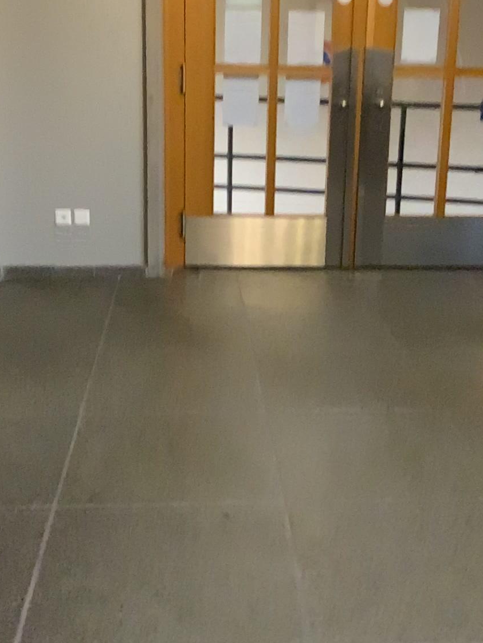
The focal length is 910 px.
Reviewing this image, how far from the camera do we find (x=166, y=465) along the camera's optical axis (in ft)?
9.95

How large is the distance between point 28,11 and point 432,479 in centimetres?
330

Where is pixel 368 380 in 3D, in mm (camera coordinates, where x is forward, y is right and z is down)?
(3770, 523, 240)

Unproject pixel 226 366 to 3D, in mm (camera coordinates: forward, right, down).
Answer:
(3873, -62, 191)

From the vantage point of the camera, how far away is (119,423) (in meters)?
3.33

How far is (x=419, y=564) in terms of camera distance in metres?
2.53

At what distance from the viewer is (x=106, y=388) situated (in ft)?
11.9

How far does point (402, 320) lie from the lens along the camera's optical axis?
4570 millimetres

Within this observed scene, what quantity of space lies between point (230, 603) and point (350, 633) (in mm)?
309

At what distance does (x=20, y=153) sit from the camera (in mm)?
4908

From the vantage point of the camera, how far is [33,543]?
8.52 feet

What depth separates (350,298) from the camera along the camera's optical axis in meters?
4.94

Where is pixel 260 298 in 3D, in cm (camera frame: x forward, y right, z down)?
(491, 11, -12)

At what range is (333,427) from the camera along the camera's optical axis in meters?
3.34
